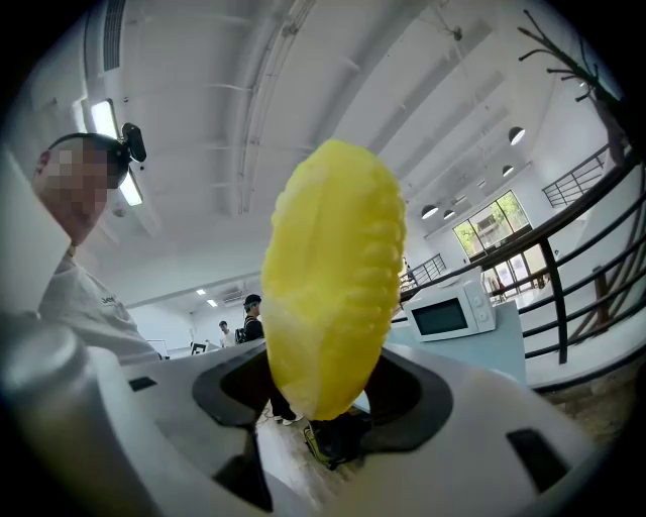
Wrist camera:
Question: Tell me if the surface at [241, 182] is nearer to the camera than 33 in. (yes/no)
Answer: No

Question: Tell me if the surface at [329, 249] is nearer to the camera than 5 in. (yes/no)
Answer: Yes

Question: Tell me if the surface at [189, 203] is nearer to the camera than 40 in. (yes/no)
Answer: No

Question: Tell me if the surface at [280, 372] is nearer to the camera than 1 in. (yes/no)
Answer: No

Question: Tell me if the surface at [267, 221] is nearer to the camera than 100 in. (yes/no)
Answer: No

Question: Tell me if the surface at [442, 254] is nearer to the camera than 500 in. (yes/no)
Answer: Yes

